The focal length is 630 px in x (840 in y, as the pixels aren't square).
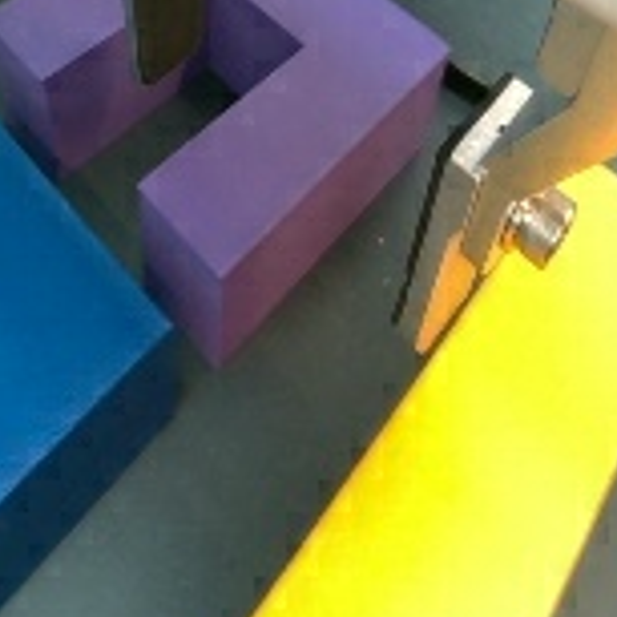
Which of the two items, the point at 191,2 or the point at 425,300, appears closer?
the point at 425,300

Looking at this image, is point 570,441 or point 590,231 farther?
point 590,231

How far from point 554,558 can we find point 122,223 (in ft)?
0.427

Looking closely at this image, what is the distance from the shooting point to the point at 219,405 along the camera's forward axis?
6.40 inches

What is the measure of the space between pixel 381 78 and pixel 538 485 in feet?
0.324

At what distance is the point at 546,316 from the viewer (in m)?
0.144

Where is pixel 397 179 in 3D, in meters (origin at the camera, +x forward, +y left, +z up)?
(0.211, -0.029, 0.032)

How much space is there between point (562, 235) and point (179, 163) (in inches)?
3.52

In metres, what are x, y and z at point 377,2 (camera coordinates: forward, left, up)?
(0.202, -0.021, 0.073)

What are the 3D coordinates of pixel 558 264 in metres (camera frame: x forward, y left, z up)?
(0.152, -0.057, 0.008)

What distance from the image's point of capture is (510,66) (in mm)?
223

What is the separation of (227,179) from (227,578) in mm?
72

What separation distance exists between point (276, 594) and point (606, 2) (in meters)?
0.080

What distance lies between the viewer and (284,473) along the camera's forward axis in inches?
6.20

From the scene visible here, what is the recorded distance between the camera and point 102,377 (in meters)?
0.127

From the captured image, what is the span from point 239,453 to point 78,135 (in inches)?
3.51

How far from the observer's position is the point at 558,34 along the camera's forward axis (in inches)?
4.00

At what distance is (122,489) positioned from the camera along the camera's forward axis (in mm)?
148

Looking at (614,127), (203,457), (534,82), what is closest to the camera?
(614,127)

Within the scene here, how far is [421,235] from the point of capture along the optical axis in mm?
124

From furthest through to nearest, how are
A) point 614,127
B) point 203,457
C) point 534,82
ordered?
point 534,82
point 203,457
point 614,127

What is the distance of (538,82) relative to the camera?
0.220 meters

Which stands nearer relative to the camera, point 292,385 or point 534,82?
point 292,385
